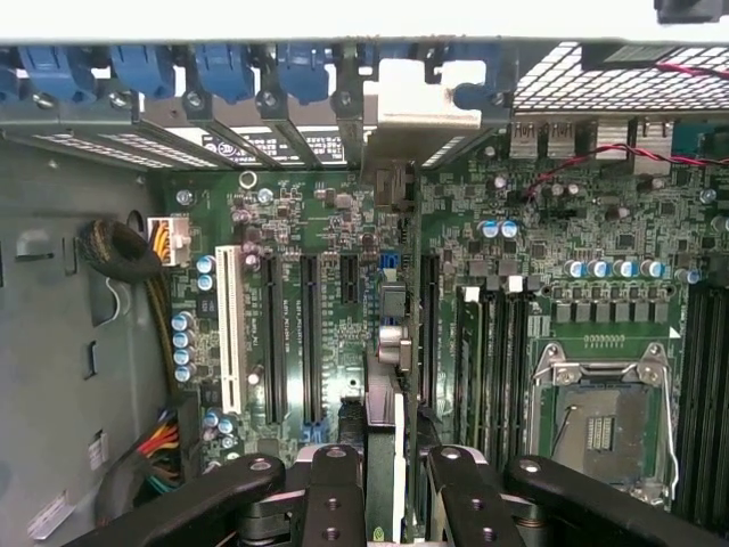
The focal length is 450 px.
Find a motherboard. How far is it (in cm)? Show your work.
Position in the image: (555, 279)
Opposite edges: (172, 292), (684, 334)
Span in pixels = √((684 - 172)² + (334 - 292)²) = 514 px
True span ≈ 27.4 cm
Depth = focal length · true span / span in pixels = 450 · 27.4 / 514 = 24.0 cm
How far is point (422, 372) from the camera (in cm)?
23.8
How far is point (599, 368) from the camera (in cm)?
23.7
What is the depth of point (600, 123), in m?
0.20
